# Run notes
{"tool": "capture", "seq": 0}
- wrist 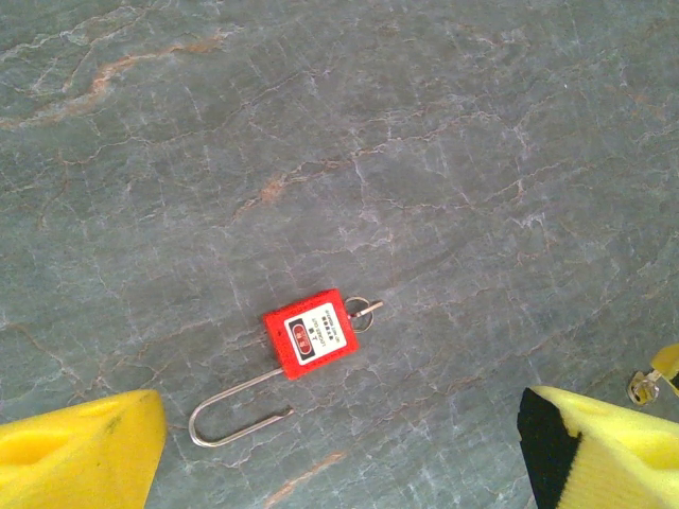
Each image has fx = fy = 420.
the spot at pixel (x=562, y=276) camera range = 32.9cm.
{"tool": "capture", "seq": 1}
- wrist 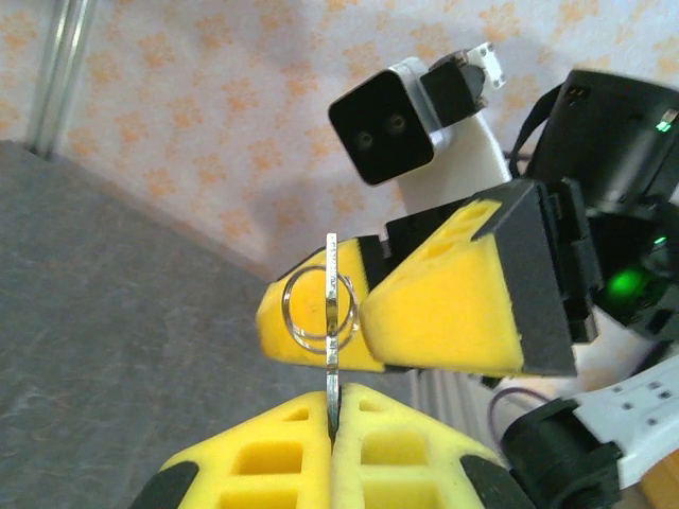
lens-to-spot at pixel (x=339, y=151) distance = 62.3cm.
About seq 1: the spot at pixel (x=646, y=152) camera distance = 19.0cm.
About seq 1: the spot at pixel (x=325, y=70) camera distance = 59.0cm.
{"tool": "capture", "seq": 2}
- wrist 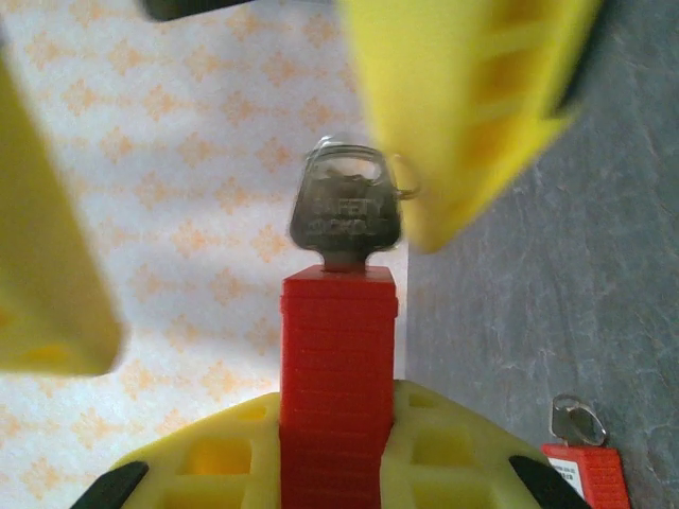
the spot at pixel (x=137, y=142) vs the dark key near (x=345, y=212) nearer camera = The dark key near (x=345, y=212).
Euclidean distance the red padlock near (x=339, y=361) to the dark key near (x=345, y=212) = 2.9cm.
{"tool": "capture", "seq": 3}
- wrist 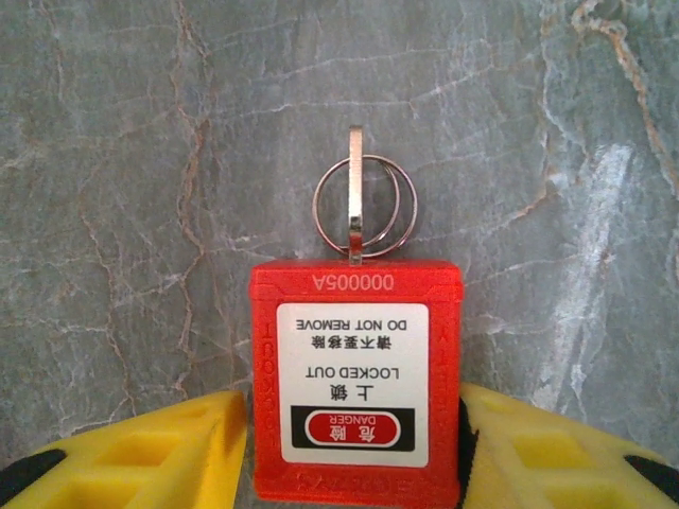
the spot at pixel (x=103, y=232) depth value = 10.1cm.
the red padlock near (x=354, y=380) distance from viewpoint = 7.6cm.
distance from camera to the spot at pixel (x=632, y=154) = 8.9cm.
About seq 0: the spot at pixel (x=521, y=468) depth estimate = 29.4cm.
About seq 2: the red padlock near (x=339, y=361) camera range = 6.9cm.
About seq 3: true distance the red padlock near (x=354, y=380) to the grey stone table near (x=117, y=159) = 7.6cm.
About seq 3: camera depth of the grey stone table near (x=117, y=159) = 10.0cm.
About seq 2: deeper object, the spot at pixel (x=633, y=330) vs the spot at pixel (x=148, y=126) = The spot at pixel (x=148, y=126).
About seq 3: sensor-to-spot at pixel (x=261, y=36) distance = 9.5cm.
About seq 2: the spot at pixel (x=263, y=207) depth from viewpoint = 65.5cm.
